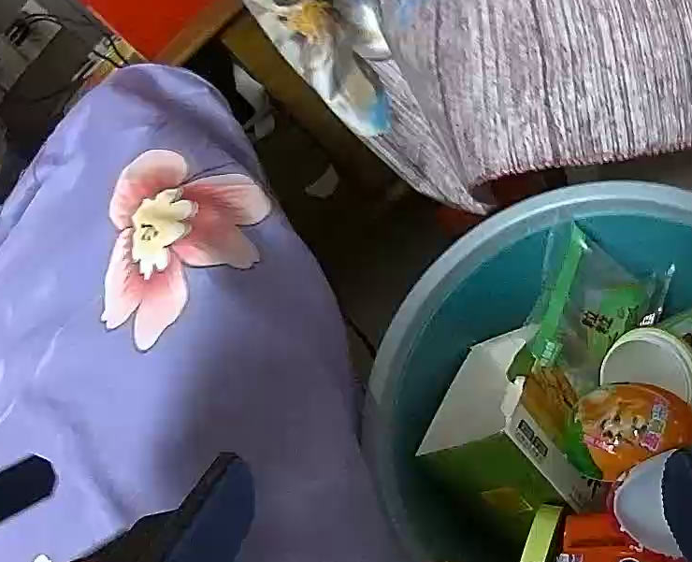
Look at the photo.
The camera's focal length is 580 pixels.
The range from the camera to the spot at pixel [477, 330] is 0.333m.
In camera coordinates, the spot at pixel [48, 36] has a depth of 0.842m.
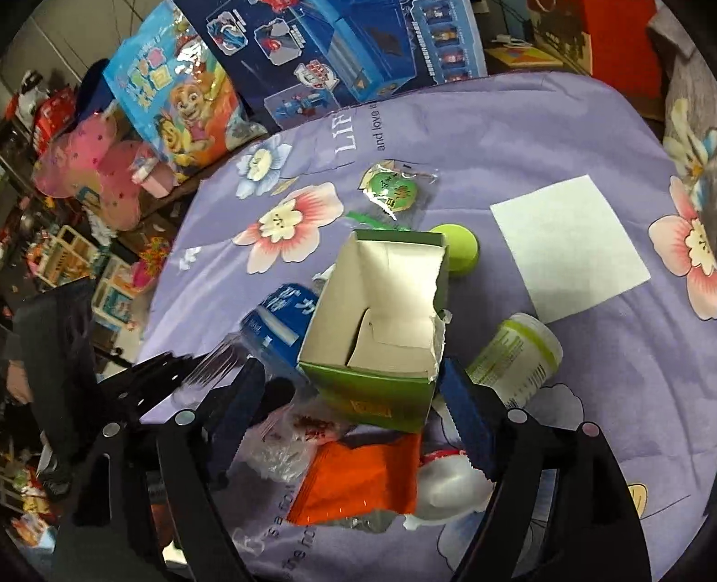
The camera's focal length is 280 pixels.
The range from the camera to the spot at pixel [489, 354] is 0.161m.
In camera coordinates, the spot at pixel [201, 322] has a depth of 0.348m.
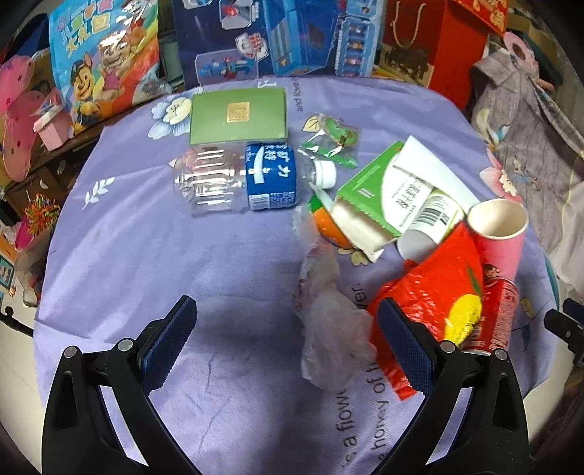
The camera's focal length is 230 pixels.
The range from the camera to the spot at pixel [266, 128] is 0.194m.
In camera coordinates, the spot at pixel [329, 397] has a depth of 0.139m.
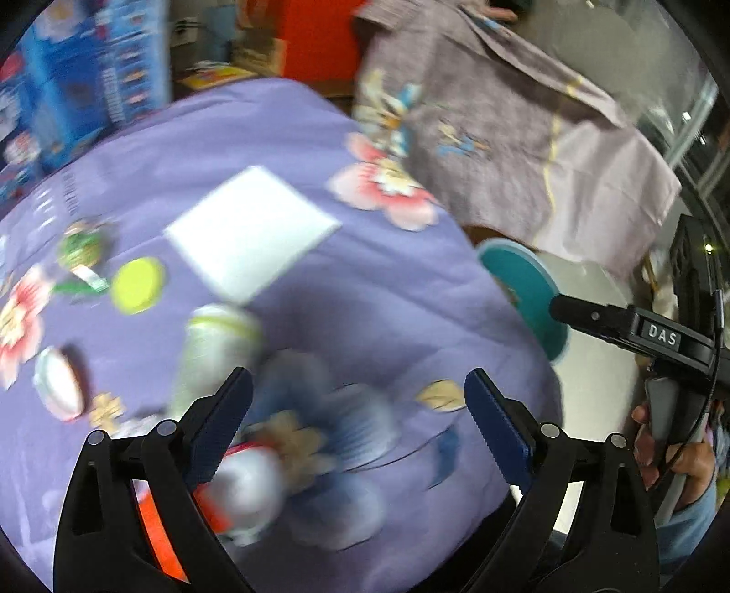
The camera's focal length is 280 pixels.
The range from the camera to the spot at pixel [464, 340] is 0.246m.
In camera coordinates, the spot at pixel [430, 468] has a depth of 0.185m.
